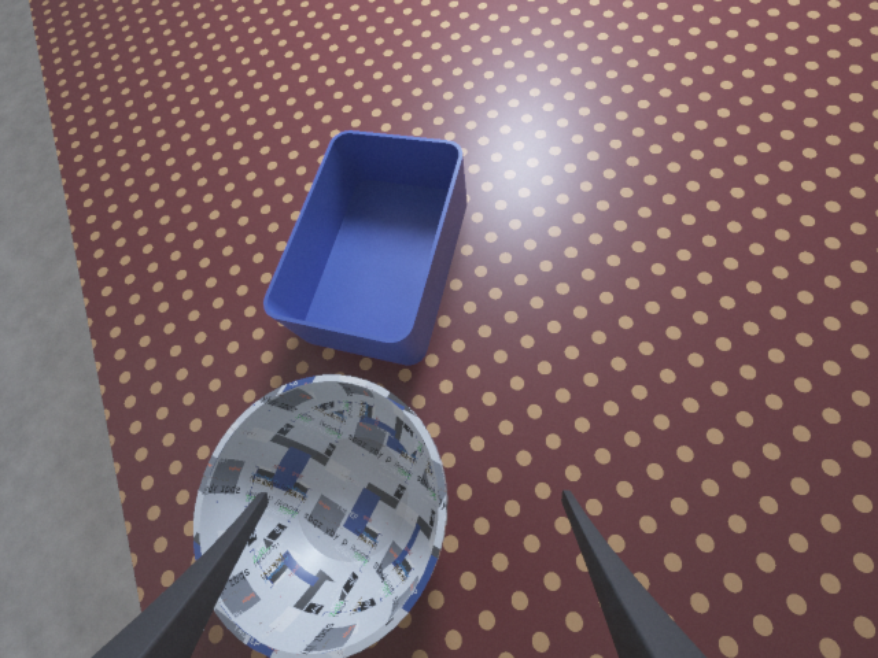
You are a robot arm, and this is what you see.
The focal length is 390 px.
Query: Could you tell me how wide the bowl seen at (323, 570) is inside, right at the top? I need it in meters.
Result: 0.123 m.
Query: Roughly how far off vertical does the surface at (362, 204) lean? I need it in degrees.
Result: 90°.
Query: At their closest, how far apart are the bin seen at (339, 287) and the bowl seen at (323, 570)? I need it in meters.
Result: 0.024 m.
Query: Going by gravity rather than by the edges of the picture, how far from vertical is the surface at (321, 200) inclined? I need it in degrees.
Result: 0°.
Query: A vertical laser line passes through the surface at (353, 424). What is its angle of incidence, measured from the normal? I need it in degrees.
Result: 43°.
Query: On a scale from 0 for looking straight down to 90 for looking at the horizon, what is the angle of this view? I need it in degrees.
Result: 21°.
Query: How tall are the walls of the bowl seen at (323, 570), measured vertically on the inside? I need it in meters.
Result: 0.053 m.
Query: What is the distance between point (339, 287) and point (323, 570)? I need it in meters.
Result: 0.186 m.
